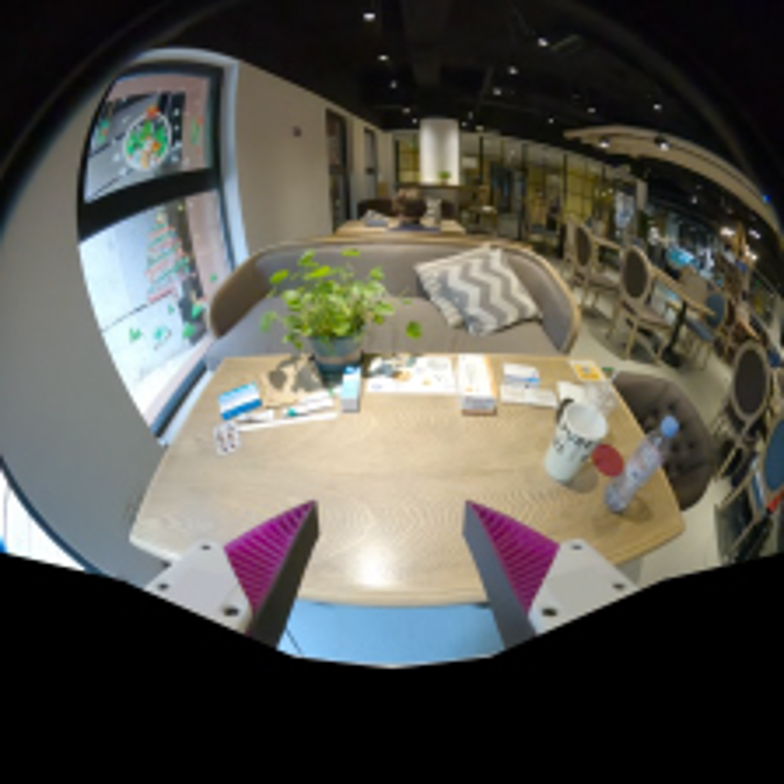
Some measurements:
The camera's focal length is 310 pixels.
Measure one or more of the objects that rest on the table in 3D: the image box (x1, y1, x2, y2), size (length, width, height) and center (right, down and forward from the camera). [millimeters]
white cup: [546, 399, 609, 483]; [105, 94, 127]; [334, 97, 494] mm

